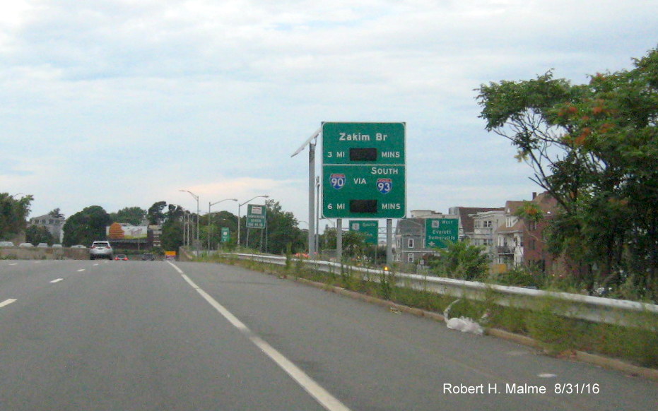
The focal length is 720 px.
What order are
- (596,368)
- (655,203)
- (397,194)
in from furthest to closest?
(397,194) → (655,203) → (596,368)

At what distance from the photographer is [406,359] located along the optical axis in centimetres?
869

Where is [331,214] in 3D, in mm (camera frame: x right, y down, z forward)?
(83, 261, 21125)

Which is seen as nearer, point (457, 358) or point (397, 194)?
point (457, 358)

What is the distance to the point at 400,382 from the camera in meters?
7.34

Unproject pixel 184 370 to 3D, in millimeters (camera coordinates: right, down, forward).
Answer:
(-1585, 1805, 7824)

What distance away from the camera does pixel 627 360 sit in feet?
25.8

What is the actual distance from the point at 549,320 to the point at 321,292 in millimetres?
9965

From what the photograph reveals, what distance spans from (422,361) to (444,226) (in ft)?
87.4

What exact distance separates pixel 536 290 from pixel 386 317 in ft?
12.4

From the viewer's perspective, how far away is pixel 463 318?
11.3 metres

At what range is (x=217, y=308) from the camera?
46.2 ft

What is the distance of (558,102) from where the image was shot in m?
21.8

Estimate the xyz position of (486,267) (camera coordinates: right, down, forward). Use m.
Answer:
(4.33, 1.72, 19.64)

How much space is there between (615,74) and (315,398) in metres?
17.4

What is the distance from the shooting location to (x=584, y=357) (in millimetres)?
8398

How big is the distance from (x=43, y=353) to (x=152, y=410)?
3.19 m

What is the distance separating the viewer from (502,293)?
1079 centimetres

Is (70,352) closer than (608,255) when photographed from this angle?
Yes

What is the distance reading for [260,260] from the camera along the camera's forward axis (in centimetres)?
3319

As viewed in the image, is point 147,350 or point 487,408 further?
point 147,350

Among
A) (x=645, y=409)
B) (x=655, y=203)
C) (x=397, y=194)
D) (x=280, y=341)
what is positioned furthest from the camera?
(x=397, y=194)

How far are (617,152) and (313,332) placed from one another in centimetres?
917
